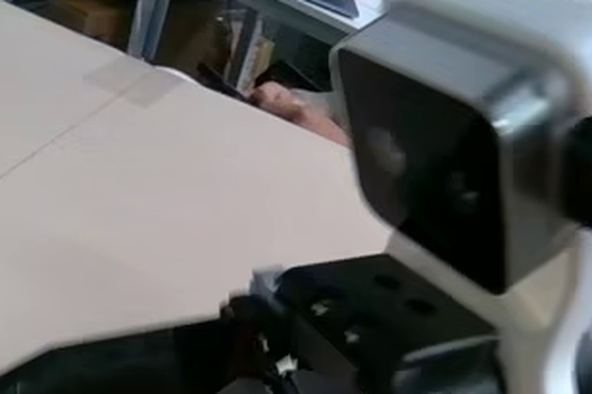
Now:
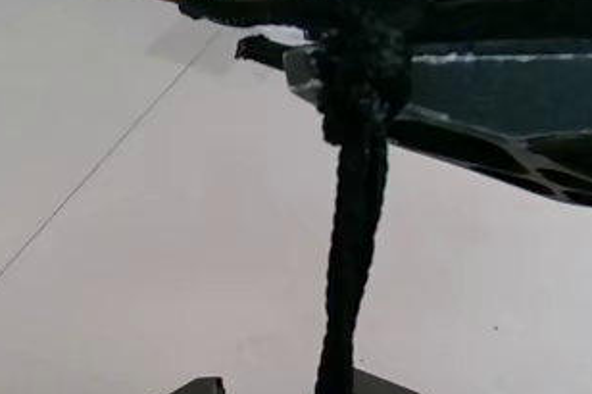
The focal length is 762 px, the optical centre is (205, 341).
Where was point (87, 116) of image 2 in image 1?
[28, 118]
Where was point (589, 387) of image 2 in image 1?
hidden
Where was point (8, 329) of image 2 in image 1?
out of view
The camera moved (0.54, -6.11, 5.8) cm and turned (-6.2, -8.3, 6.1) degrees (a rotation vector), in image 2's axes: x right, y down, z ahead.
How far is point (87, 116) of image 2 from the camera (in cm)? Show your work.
In image 1: (28, 118)
Lens distortion: small
Without the rotation = (28, 118) rotated by (6.2, 8.3, -6.1) degrees = (110, 47)
Disparity in y = 47 - 116 = -69 px
Pixels from centre = 47 - 341 = -294 px
Depth = (focal length * move down - pixels from centre * move ahead) / disparity = (762 * (-6.11) - (-294) * 5.8) / (-69) = (-4655.82 - (-1705.2)) / (-69) = -2950.62 / (-69) = 42.8 cm
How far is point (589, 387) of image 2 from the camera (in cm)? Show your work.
In image 1: hidden, so can't triangulate
Estimated depth ~ 32.6 cm
